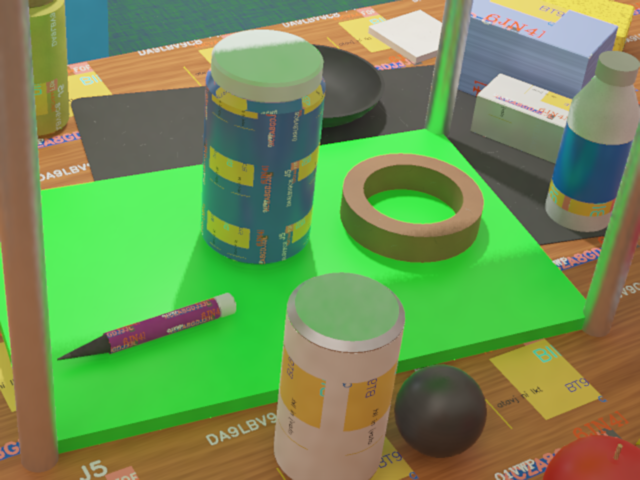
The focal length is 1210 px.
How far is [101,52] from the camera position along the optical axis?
225.1 cm

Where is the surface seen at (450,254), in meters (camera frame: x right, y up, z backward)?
(0.096, -0.011, -0.883)

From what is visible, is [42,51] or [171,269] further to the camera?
[42,51]

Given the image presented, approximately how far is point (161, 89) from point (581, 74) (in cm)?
36.4

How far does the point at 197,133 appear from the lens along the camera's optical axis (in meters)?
1.008

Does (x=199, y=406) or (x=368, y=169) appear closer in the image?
(x=199, y=406)

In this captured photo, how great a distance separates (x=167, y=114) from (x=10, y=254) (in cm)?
43.4

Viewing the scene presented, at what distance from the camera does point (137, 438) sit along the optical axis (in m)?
0.738

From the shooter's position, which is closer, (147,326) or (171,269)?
(147,326)

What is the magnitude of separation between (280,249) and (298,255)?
0.026 m

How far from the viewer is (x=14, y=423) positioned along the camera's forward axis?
0.739 m

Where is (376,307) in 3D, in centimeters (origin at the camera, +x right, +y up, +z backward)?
(3.1, -3.7, -66.8)

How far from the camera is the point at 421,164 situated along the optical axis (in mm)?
937

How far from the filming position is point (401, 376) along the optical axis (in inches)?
31.57

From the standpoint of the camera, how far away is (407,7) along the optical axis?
4.029 feet

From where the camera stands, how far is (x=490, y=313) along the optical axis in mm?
841

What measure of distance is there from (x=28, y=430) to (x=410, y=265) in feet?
1.023
